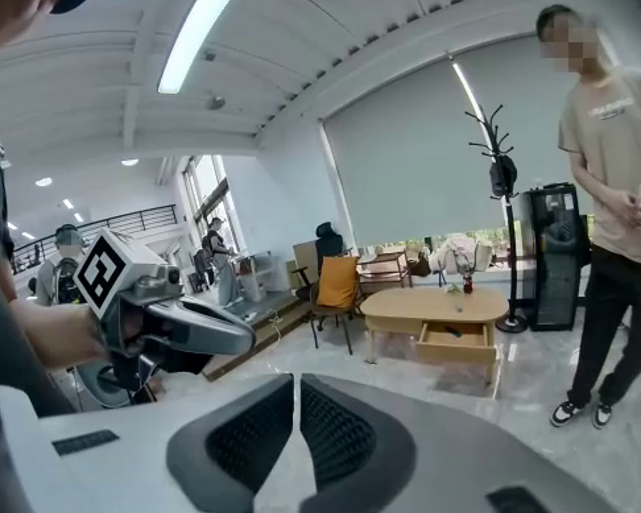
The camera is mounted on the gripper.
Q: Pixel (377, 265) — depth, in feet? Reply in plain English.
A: About 7.8 ft from the camera.
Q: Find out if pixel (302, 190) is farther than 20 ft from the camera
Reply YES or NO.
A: NO.
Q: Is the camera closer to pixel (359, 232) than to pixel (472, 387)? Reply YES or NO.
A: NO.
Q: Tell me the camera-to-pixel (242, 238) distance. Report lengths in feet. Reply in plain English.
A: The depth is 14.1 ft.
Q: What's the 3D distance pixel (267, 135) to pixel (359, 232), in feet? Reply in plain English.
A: Approximately 6.6 ft.
